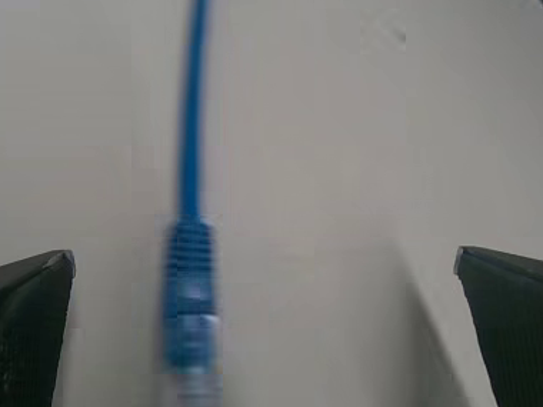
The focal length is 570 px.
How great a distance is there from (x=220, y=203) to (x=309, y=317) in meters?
0.029

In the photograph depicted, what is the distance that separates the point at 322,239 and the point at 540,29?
0.325 ft

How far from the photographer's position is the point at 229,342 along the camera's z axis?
103mm

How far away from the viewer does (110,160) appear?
0.116m

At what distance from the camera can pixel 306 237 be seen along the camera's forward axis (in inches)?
4.55

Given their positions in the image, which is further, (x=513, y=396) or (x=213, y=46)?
(x=213, y=46)

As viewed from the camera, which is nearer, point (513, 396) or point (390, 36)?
point (513, 396)

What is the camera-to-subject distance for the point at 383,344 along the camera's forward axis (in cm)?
10.9

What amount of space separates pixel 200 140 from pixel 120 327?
0.044 meters

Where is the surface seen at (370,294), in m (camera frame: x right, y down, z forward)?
(0.019, 0.018, 0.113)

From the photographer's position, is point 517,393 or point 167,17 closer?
point 517,393

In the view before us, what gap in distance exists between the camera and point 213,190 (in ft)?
0.382

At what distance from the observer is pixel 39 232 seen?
0.106 m

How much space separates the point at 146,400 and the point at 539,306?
63 millimetres

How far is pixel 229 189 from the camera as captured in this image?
0.117 meters

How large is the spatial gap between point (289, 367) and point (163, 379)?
0.023m

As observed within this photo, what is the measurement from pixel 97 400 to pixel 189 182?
4.6cm

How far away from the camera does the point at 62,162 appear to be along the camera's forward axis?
0.375ft

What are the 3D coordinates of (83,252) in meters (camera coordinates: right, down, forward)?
(-0.036, 0.009, 0.105)

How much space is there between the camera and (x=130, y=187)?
11.3 cm

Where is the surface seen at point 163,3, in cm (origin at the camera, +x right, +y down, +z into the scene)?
(-2.7, -5.0, 14.0)
